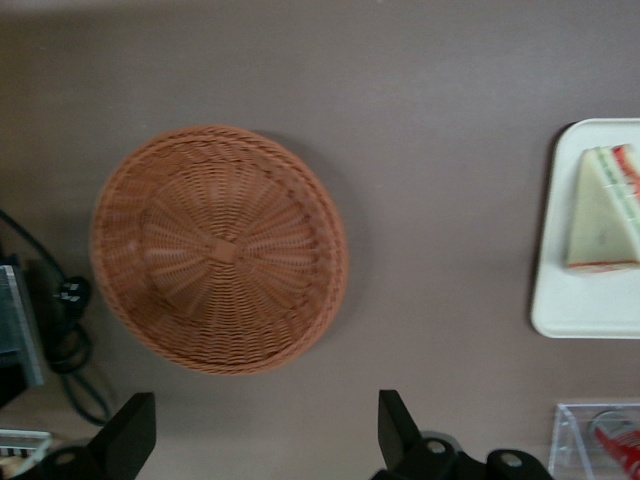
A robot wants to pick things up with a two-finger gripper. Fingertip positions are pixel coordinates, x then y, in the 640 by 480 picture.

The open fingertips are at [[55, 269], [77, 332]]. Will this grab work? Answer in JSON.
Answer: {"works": true}

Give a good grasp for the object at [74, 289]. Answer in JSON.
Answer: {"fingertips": [[49, 298], [95, 300]]}

